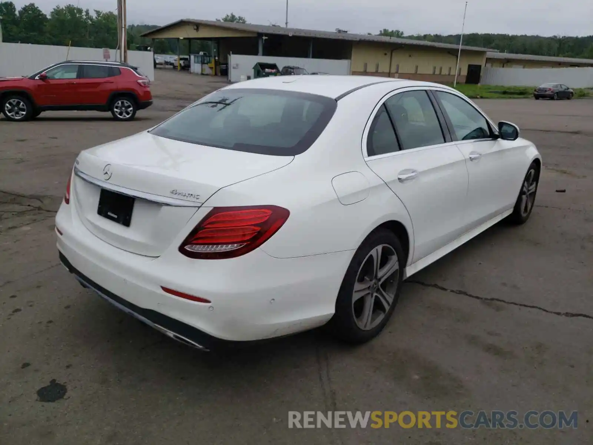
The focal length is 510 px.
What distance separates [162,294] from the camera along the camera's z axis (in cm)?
253

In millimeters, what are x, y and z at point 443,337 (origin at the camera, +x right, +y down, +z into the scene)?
(1006, 785, 3473)

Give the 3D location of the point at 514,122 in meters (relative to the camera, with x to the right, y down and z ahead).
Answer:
(7.89, -3.61, 18.36)

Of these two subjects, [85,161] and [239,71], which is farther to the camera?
[239,71]

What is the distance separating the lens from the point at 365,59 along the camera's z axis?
50.3 meters

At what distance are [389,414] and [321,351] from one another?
67 centimetres

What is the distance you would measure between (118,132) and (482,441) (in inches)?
461

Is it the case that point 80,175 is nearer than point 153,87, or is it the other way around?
point 80,175

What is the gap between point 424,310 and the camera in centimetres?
386

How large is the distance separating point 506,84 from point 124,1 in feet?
177

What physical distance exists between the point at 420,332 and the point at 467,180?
143cm

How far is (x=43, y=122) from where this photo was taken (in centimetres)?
1415

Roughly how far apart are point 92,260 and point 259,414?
1.26 metres

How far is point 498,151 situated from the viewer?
4.83 metres

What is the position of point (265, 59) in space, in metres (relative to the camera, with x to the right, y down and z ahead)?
(-2.63, -14.02, 43.66)

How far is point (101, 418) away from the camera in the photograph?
8.46 feet

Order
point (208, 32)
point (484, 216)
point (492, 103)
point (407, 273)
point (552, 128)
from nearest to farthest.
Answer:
point (407, 273), point (484, 216), point (552, 128), point (492, 103), point (208, 32)

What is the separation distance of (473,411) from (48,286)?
322 centimetres

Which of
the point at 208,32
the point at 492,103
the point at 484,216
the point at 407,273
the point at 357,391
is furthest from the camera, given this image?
the point at 208,32

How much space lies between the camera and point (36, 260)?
450 cm

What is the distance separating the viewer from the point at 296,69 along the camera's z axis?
34125mm

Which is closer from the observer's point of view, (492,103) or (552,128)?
(552,128)

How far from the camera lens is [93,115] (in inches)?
651
